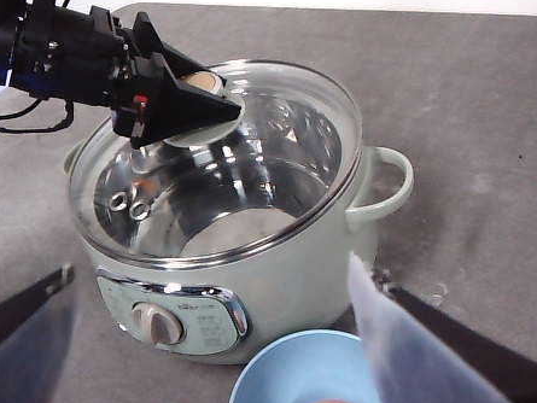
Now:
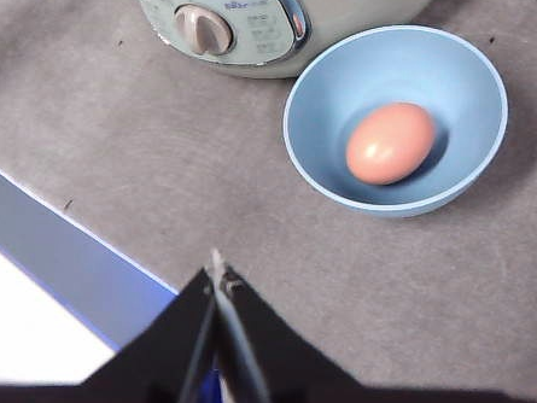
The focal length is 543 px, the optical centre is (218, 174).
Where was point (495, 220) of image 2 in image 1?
out of view
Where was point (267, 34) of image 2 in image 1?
[213, 331]
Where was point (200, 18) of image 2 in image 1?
[155, 315]
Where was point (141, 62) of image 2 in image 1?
[93, 336]
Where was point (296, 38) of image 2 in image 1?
[239, 334]
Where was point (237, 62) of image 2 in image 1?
[186, 351]
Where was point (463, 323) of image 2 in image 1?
out of view
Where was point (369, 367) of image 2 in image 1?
out of view
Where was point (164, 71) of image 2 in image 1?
[115, 348]
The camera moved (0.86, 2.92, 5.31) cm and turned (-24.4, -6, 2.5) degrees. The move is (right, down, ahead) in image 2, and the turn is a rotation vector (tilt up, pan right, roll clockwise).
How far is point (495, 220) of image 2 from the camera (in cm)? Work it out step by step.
Match in image 1: out of view, so can't triangulate
Depth ≈ 32.1 cm
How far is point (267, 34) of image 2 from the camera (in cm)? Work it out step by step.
Match in image 1: (213, 331)
Lens distortion: small
Without the rotation = (213, 331) rotated by (24.4, 6, -2.5) degrees = (272, 94)
Shift in y = 94 - 34 = 60 px
Pixels from centre = 94 - 174 = -80 px
Depth = (focal length × move down - pixels from centre × move ahead) / shift = (543 × 2.92 - (-80) × 5.31) / 60 = (1585.56 - (-424.8)) / 60 = 2010.36 / 60 = 33.5 cm
